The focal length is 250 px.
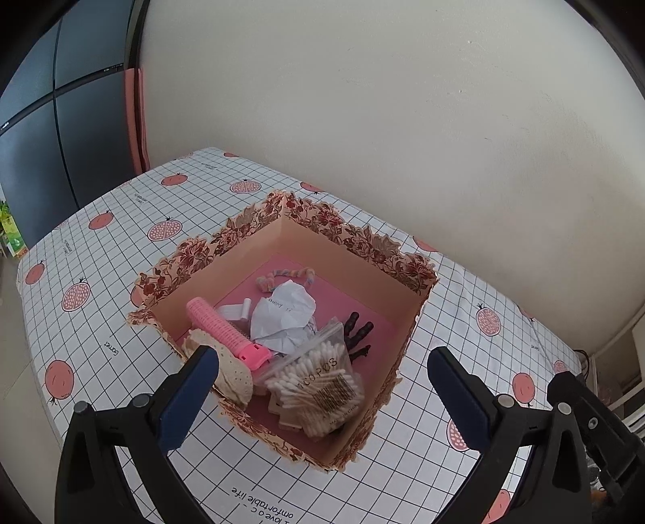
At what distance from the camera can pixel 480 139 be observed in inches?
13.75

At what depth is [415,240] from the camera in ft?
1.592

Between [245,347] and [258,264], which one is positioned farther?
[258,264]

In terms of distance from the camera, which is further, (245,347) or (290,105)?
(290,105)

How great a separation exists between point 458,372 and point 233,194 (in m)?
0.527

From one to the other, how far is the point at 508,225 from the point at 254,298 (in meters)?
0.512

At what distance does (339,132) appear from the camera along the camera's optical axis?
51.0cm

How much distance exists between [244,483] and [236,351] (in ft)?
0.478

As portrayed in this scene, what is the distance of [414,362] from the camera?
1.000 ft

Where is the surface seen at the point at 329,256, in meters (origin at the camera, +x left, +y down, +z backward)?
(-0.011, -0.029, -0.339)

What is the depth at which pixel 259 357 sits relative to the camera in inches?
7.67

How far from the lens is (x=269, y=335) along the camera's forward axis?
0.215 m

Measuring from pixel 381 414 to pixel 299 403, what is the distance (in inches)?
4.82

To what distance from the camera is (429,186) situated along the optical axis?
1.547 ft

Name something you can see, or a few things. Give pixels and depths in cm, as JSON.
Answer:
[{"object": "desk", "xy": [121, 249], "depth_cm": 33.7}]

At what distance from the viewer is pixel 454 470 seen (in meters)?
0.203

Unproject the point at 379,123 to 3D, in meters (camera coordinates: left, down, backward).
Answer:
(-0.126, -0.330, -0.448)

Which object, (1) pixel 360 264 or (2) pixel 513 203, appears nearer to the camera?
(1) pixel 360 264
